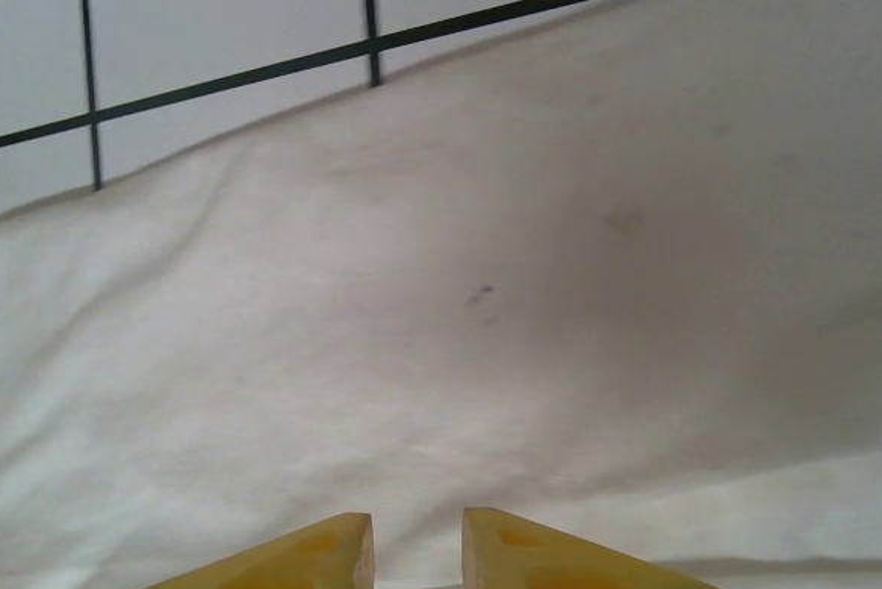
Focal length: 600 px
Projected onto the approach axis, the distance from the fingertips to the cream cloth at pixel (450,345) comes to 0.066 meters.
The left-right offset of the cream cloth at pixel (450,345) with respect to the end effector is 0.010 meters to the right.
